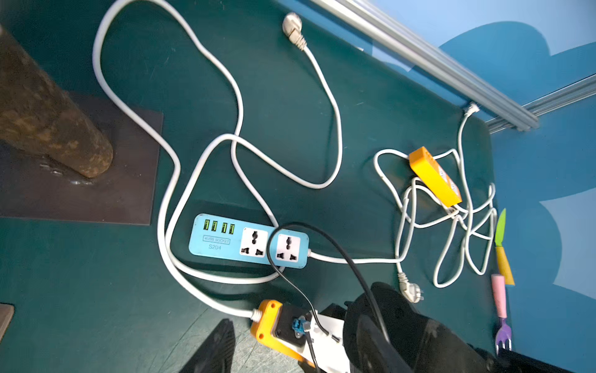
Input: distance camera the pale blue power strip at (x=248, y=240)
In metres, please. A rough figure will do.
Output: 0.27
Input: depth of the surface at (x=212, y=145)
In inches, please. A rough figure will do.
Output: 12
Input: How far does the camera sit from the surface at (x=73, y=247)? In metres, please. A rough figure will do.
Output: 0.23
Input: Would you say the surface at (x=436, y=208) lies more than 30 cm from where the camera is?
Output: Yep.
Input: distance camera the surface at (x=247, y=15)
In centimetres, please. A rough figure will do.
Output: 35
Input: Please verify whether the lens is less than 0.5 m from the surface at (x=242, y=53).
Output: Yep.
